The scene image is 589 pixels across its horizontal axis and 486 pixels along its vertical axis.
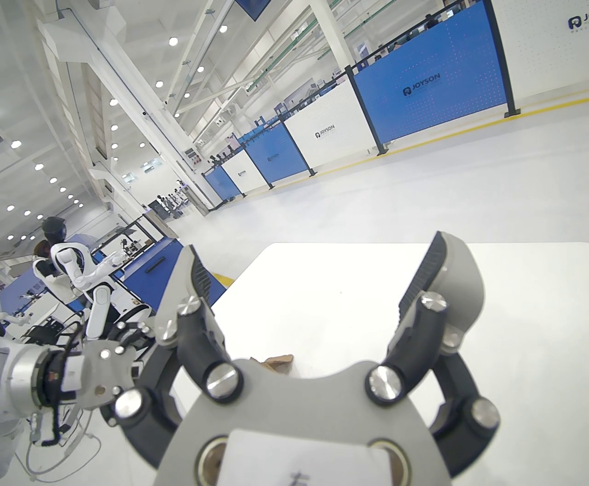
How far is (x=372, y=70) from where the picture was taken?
2586mm

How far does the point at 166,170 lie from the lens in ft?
18.585

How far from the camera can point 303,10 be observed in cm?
357.7

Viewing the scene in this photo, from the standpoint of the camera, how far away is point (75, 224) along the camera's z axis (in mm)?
5202

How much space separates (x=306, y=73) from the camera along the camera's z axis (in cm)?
410.5

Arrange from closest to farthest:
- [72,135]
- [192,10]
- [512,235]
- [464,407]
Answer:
[464,407] < [512,235] < [192,10] < [72,135]

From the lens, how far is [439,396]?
301 mm

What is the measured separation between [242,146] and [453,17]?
3.885 metres

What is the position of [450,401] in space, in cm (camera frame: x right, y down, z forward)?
(4.8, 5.5, 6.8)

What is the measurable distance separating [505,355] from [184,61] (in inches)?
241.21

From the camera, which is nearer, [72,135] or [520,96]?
[520,96]

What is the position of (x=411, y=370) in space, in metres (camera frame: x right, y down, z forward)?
(0.031, 0.039, 0.060)

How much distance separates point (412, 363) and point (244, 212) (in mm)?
4628

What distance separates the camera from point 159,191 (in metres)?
5.759

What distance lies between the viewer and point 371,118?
2.970 meters

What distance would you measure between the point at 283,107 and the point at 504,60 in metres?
3.701

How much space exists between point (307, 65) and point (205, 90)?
111.39 inches

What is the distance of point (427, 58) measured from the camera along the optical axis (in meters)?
2.199

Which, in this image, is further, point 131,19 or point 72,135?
point 72,135

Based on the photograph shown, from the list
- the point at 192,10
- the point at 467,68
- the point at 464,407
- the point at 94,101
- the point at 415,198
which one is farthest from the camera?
the point at 94,101

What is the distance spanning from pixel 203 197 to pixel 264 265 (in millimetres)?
4976

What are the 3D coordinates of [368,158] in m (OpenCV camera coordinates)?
(1.040, -1.144, 3.400)
